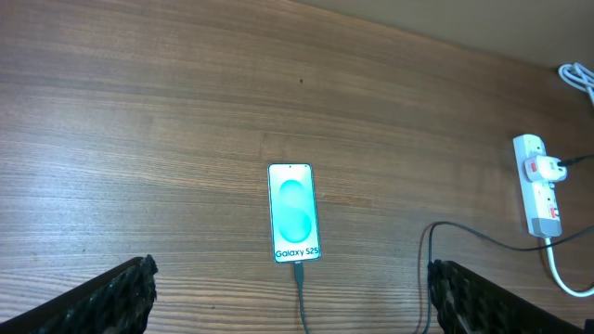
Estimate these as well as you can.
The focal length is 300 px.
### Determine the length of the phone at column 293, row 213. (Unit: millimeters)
145 millimeters

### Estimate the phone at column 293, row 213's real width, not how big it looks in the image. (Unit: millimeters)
71 millimeters

